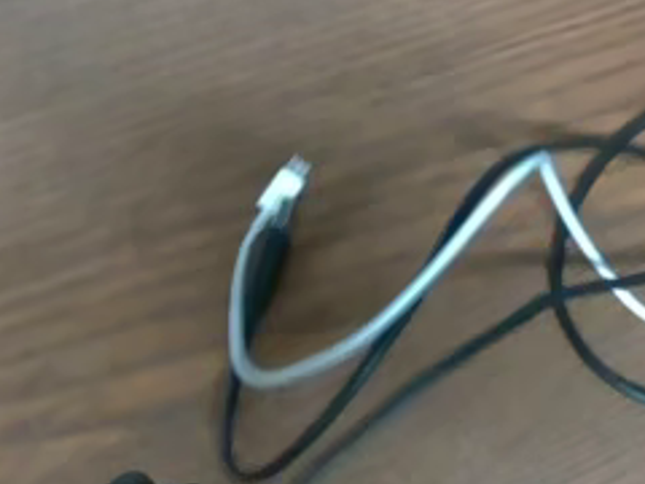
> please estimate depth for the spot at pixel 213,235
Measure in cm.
approx. 33.8 cm
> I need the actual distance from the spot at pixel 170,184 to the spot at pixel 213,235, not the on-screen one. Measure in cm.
approx. 2.9 cm
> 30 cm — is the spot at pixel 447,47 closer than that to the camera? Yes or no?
no
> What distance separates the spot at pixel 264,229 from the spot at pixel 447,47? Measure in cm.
approx. 10.8 cm
